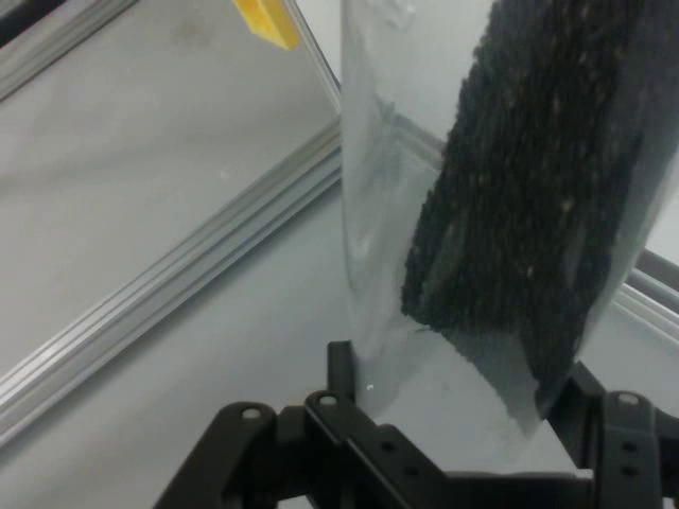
Query: How far from point [246, 319] is point [268, 186]?
A) 16 centimetres B) 24 centimetres
Result: B)
Query: What's the camera depth reading for point [246, 319]?
A) 177 centimetres B) 93 centimetres
Result: B)
Query: Which object, point [126, 202] or point [13, 352], has more distance to the camera?
A) point [13, 352] B) point [126, 202]
Result: B)
Query: quick q: point [81, 434] under 60 centimetres from the cam?
A) No B) Yes
Result: A)
Query: I'm checking: point [171, 301] further than 200 centimetres from the camera?
A) No B) Yes
Result: A)
Query: Please report the distance between the lens and point [268, 186].
A) 104 centimetres B) 149 centimetres C) 305 centimetres D) 213 centimetres
Result: A)
Query: What's the range from the camera to point [94, 312]?
A) 190 centimetres B) 57 centimetres C) 104 centimetres
Result: C)
